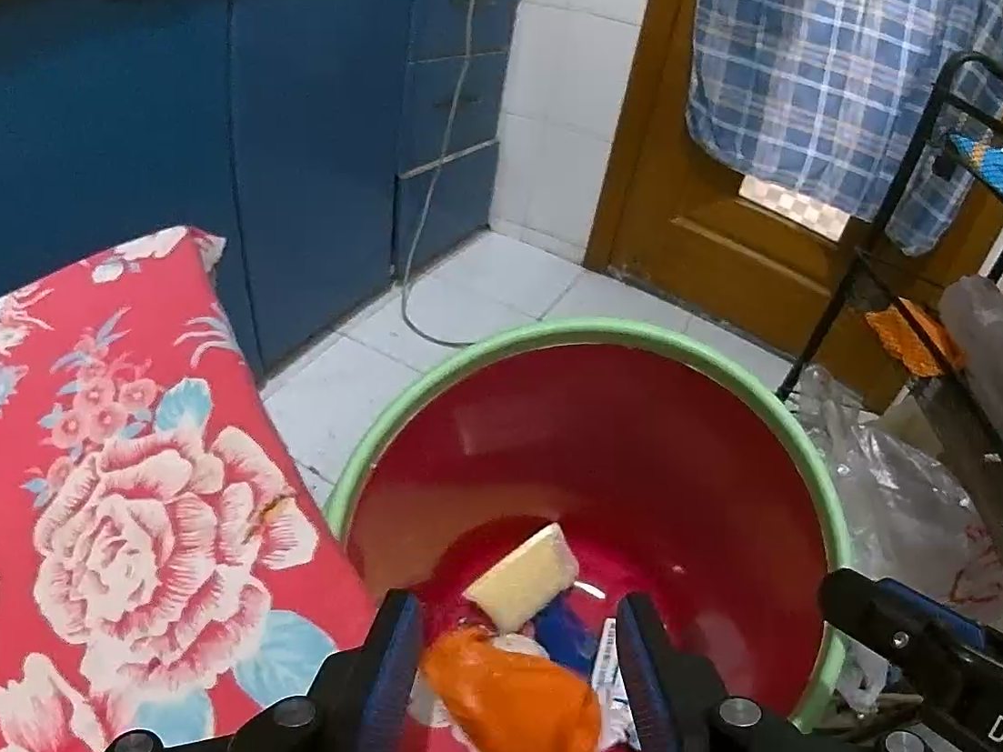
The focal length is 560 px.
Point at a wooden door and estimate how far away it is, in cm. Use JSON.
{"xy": [673, 184], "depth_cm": 113.3}
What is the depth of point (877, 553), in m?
0.457
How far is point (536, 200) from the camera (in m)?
1.317
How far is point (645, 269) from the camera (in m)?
1.313
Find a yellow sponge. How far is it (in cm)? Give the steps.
Position in the image: (523, 575)
Endpoints: (486, 615), (568, 543)
Size in pixels = √((568 - 486)² + (615 - 543)²) = 109 px
Actual size ≈ 8.7 cm
Depth = focal length · actual size / size in pixels = 560 · 8.7 / 109 = 44.7 cm
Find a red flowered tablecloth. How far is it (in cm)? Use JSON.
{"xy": [109, 493], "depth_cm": 17.6}
